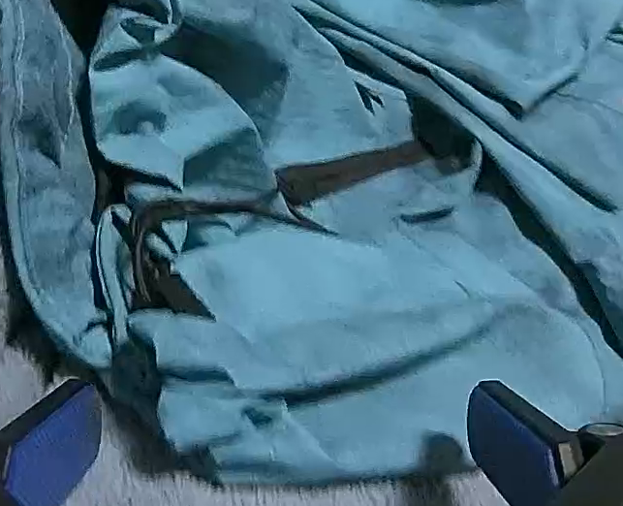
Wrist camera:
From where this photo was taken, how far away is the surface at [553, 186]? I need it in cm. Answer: 43.7
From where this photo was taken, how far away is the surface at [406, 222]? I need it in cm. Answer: 39.3
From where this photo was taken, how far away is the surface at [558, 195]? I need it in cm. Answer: 43.3
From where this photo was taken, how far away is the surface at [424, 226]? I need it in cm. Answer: 39.7
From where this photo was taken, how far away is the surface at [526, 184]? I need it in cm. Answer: 42.9
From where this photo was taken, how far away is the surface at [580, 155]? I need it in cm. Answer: 49.7
